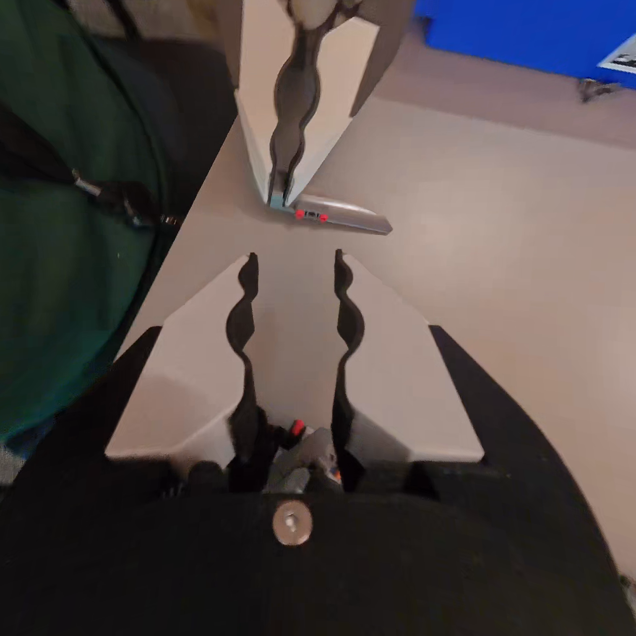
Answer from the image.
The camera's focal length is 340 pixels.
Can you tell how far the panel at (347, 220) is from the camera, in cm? ~22.7 centimetres
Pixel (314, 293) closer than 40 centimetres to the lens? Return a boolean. true
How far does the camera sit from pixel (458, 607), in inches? ~1.8 inches
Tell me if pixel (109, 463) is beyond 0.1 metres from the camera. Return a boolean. false
